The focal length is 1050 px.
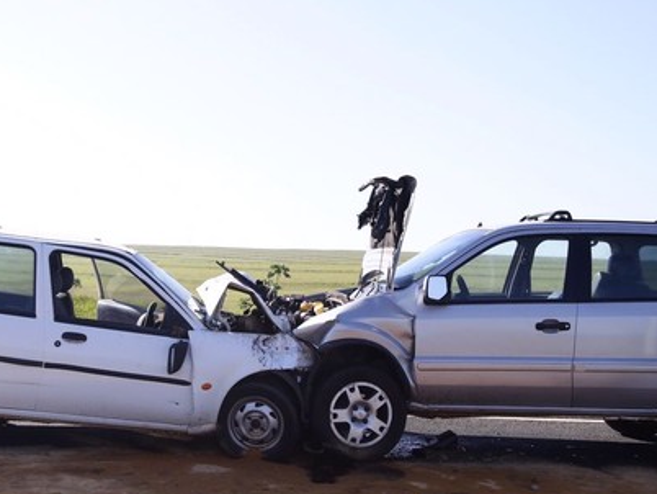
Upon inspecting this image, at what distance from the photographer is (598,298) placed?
8.72m

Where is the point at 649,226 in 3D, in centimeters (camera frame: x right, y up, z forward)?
(270, 17, 901)

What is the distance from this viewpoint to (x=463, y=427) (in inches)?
411

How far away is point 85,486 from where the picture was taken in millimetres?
7182

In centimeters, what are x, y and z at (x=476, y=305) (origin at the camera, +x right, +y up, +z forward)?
(120, -47, 858)

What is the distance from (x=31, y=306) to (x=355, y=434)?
108 inches

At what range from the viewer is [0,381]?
8.01 meters

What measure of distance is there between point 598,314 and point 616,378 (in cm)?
54

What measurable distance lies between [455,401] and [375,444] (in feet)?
2.47

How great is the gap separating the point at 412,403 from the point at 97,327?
2.61m

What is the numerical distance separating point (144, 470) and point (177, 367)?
2.71ft

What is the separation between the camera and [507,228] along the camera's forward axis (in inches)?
348

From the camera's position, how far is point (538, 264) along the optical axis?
8828 mm

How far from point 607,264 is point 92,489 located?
4554mm

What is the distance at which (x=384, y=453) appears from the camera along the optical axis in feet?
27.5

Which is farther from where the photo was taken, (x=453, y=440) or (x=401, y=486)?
(x=453, y=440)

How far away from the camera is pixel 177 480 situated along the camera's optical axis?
7.48 meters

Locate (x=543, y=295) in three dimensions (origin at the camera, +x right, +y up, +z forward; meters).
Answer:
(1.76, -0.40, 8.72)

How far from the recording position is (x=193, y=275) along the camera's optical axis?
76.2m

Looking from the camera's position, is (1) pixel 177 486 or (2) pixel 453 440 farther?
(2) pixel 453 440

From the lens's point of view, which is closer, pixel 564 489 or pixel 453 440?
pixel 564 489
